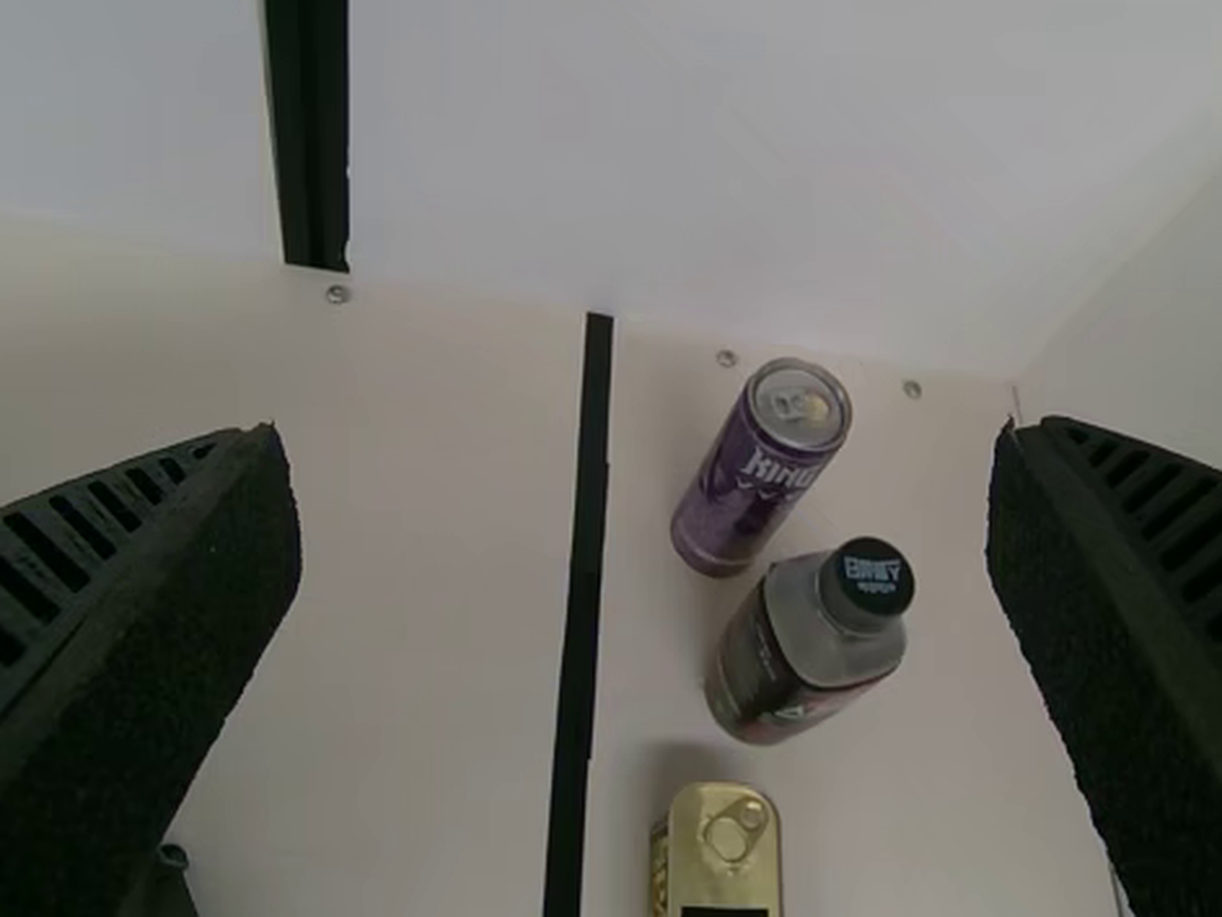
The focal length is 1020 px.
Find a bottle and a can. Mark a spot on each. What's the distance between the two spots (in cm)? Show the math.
Bottle: pixel (814, 633), depth ≈ 46.1 cm
Can: pixel (785, 426), depth ≈ 49.7 cm
Gap across the image ≈ 9.3 cm
Depth gap = 49.7 - 46.1 = 3.6 cm
Total distance = sqrt(gap across the image^2 + depth gap^2) = sqrt(9.3^2 + 3.6^2) = 10.0 cm
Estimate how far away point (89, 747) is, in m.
0.074
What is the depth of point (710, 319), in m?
0.700
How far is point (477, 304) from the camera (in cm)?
67.0
